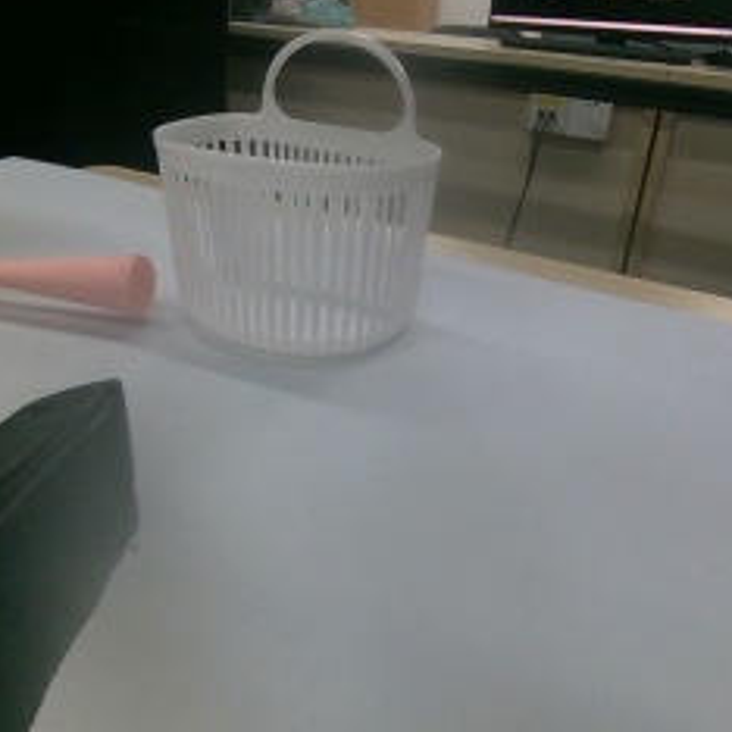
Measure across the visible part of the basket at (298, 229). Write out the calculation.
Physical size ≈ 12.7 cm
Opposite edges: (169, 219), (435, 176)
Apparent size = √((435 − 169)² + (219 − 176)²) = 269 px
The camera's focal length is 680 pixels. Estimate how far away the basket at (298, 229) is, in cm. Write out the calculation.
Depth = focal length × physical size ÷ apparent size = 680 × 12.7 ÷ 269 = 32.1 cm
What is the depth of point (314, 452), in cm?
26.5
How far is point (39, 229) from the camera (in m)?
0.465
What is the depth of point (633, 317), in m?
0.393
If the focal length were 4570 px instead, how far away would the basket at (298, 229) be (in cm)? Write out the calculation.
Depth = focal length × physical size ÷ apparent size = 4570 × 12.7 ÷ 269 = 215.8 cm
